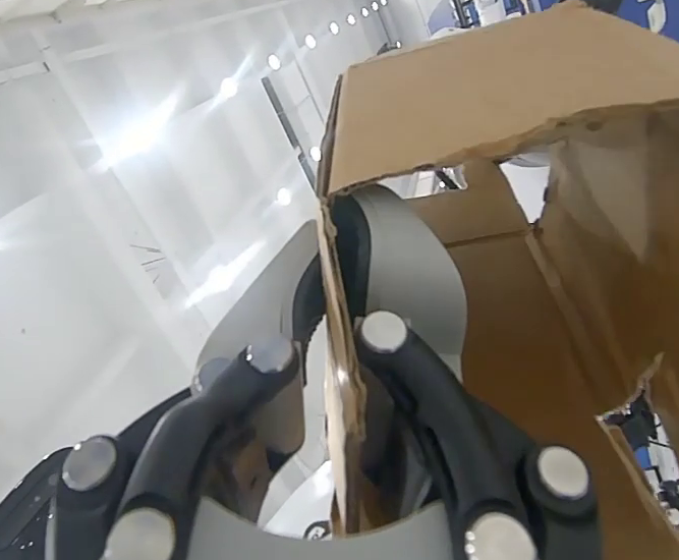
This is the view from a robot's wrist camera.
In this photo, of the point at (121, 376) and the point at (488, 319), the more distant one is the point at (121, 376).
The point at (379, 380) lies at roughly 92 millimetres from the camera.
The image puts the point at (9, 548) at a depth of 468 millimetres.
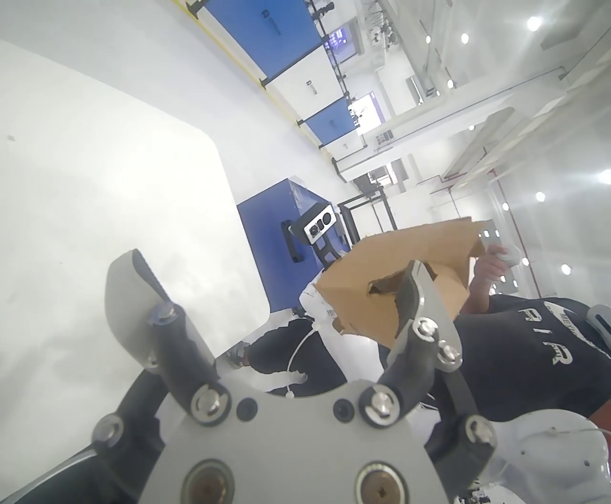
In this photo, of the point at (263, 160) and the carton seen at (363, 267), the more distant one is the point at (263, 160).
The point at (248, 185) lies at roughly 2199 millimetres from the camera.
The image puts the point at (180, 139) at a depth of 578 millimetres.
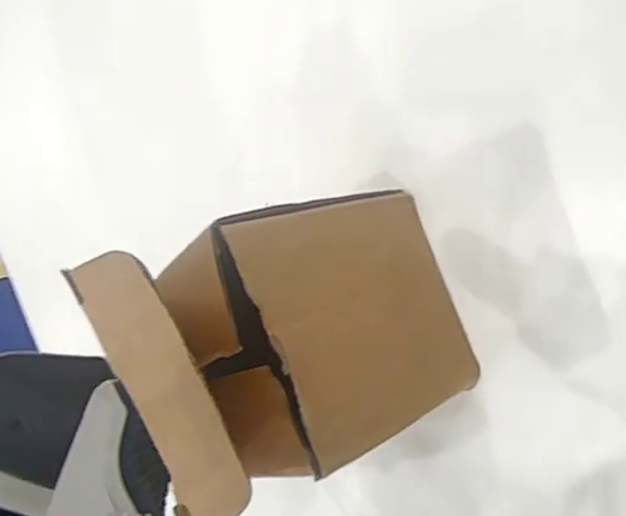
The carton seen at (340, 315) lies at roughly 177 millimetres from the camera.
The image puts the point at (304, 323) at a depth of 168 millimetres.
